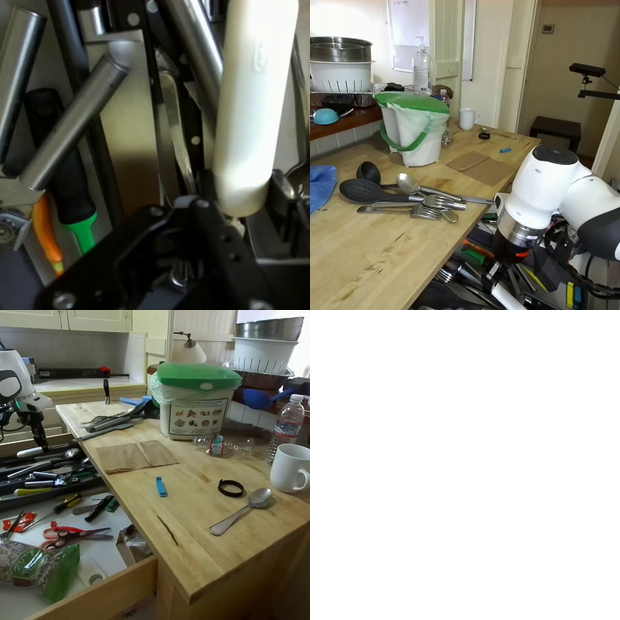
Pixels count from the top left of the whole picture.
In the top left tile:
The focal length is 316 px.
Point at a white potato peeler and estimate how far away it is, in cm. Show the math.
Position in the image: (256, 107)
Opposite edges: (217, 106), (281, 113)
Span in the image = sqrt((281 - 217)**2 + (113 - 106)**2) = 64 px
Real span ~ 2.9 cm
Depth = focal length * real span / span in the image = 316 * 2.9 / 64 = 14.3 cm
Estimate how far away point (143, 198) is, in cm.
25.8
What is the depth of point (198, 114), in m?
0.239
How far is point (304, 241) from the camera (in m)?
0.113
